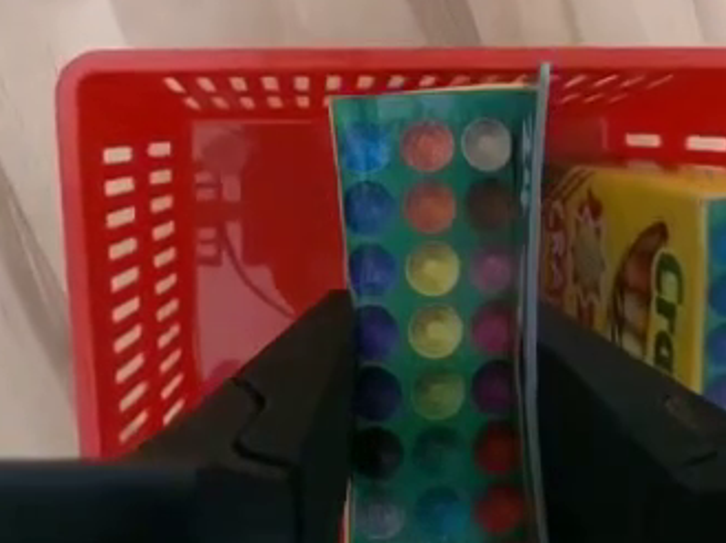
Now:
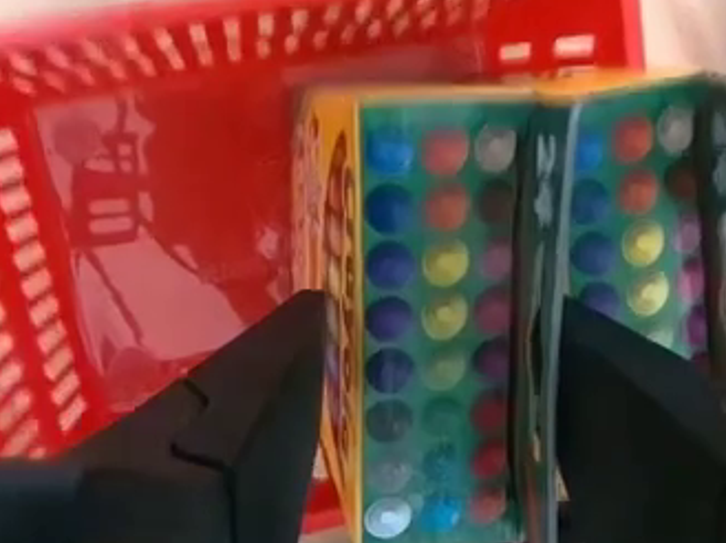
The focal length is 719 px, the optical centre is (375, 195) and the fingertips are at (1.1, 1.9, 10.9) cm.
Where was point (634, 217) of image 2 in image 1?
out of view
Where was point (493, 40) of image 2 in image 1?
[620, 127]
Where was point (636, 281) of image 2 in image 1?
out of view
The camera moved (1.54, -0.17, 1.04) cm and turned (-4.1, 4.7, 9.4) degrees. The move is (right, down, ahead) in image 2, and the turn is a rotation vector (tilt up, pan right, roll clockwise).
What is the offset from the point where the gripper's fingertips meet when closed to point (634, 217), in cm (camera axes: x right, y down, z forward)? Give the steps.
In image 1: out of view, so can't triangulate
Depth by eye: about 10.3 cm
Right of the camera = (x - centre x) * depth / focal length = (634 - 375) * 10.3 / 719 = 3.7 cm
Down from the camera = (y - centre y) * depth / focal length = (217 - 195) * 10.3 / 719 = 0.3 cm
From the fingertips = (right, down, depth) - fingertips = (3.7, 0.3, 10.3) - (1.1, 1.9, 10.9) = (2.6, -1.6, -0.6) cm
Is that point where the fingertips would close? maybe
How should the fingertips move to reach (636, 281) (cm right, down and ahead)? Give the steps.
In image 1: out of view, so can't triangulate
Depth by eye: about 10.4 cm
Right of the camera = (x - centre x) * depth / focal length = (636 - 375) * 10.4 / 719 = 3.8 cm
Down from the camera = (y - centre y) * depth / focal length = (281 - 195) * 10.4 / 719 = 1.2 cm
From the fingertips = (right, down, depth) - fingertips = (3.8, 1.2, 10.4) - (1.1, 1.9, 10.9) = (2.7, -0.7, -0.5) cm
Is that point where the fingertips would close? maybe
